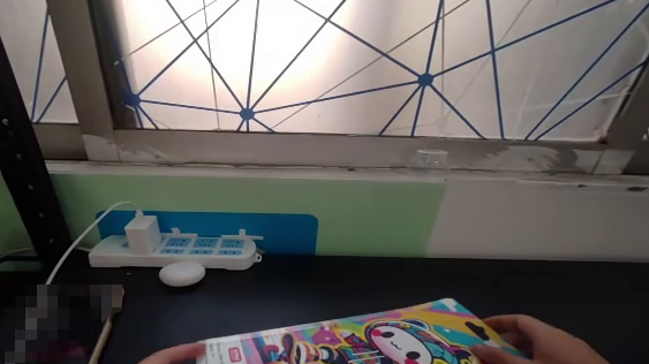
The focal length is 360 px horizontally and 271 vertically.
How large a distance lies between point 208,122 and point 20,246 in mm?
398

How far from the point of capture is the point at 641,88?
59.5 cm

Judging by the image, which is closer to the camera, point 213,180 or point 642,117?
point 213,180

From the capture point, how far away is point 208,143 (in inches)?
22.47

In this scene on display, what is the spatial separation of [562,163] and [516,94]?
174 mm

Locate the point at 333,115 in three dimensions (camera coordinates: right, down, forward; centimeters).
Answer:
(1.0, -13.4, 57.6)

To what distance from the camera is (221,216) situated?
1.812ft

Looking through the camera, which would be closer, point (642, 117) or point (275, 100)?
point (275, 100)

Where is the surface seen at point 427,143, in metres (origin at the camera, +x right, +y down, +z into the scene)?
(0.160, -0.080, 0.610)

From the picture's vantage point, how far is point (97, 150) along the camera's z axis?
0.539 m

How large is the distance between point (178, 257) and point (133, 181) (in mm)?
158

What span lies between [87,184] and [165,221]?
131mm

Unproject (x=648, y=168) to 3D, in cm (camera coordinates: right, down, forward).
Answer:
(51.9, -2.5, 65.5)

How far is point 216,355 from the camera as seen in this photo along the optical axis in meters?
0.300

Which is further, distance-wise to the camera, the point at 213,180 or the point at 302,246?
the point at 302,246

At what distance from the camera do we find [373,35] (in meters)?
0.533

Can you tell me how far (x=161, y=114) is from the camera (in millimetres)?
544

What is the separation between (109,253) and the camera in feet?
1.560

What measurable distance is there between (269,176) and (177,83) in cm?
22.3

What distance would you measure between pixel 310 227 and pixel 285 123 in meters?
0.219

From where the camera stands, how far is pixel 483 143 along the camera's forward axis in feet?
2.023
